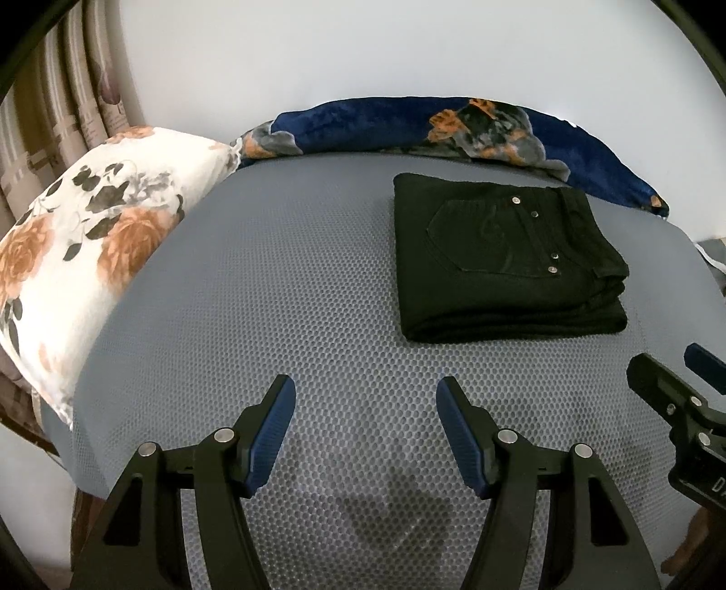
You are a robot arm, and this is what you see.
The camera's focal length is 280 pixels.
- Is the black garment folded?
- Yes, the black garment is folded.
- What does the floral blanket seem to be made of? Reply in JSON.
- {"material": "plush fabric"}
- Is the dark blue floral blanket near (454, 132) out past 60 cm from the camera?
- No
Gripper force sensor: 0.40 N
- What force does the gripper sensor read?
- The gripper force sensor reads 0.40 N.
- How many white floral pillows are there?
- There is one white floral pillow.
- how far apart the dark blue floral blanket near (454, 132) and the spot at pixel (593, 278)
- Roughly 35.3 cm
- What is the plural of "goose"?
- Geese
